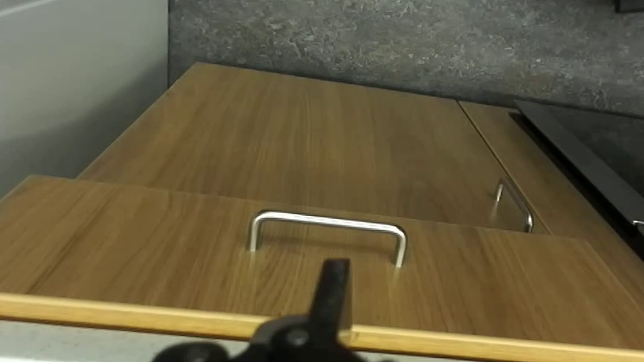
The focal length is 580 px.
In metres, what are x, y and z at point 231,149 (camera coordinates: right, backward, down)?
(-0.098, -0.659, -0.034)

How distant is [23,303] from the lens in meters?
0.334

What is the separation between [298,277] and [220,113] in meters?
0.439

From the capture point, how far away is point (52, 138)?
0.687m

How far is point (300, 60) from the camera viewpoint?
1.123 m

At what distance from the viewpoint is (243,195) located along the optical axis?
21.75 inches

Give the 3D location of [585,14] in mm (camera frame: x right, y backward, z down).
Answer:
(498, -1059, -316)

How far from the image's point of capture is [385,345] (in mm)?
339

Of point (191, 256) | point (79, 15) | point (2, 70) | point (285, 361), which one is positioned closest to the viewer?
point (285, 361)

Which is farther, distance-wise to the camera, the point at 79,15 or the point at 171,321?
the point at 79,15

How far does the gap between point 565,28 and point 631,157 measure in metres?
0.419

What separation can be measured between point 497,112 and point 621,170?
307 millimetres

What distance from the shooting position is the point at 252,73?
981 millimetres

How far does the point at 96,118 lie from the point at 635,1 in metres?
0.891

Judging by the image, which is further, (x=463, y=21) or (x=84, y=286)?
(x=463, y=21)

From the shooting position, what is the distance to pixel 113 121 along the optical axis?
2.856 feet

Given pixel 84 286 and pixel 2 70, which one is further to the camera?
pixel 2 70

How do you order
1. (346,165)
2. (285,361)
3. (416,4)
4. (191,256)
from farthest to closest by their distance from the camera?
(416,4) → (346,165) → (191,256) → (285,361)

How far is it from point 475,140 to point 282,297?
527 mm

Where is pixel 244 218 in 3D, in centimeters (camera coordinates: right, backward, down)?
(-5.7, -44.0, 2.8)

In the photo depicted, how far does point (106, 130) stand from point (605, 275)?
2.230 feet

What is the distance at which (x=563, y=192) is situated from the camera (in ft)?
2.160

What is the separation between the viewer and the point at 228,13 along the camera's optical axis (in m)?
1.094
